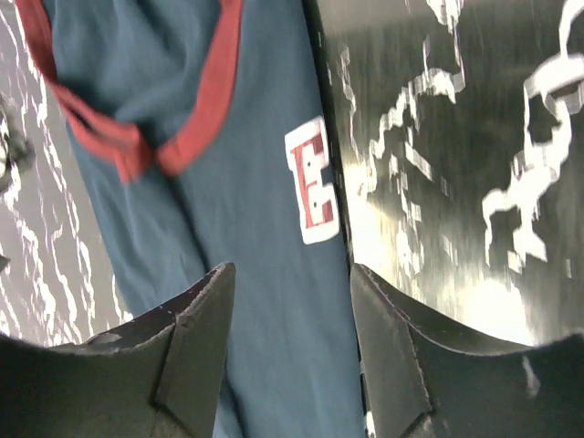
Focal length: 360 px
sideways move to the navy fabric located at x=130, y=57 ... Left: 0.106 m
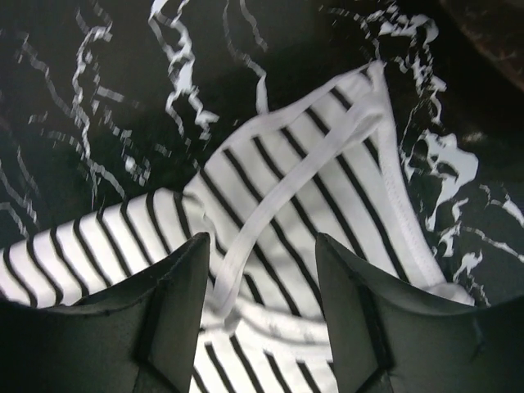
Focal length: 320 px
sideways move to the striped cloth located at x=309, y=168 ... Right: 0.027 m
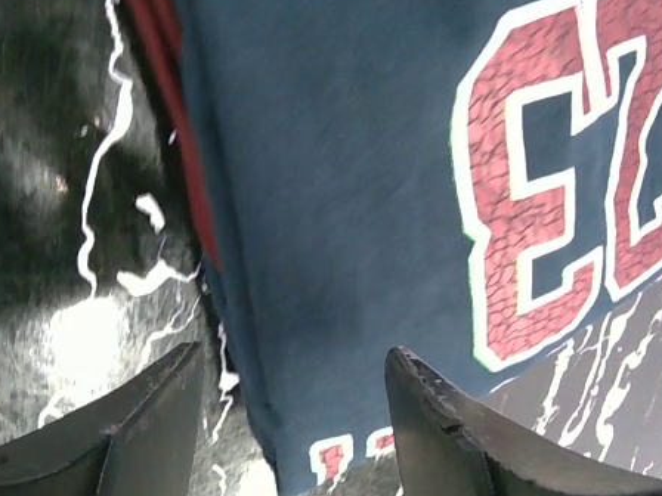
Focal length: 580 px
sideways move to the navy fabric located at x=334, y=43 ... Right: 0.009 m
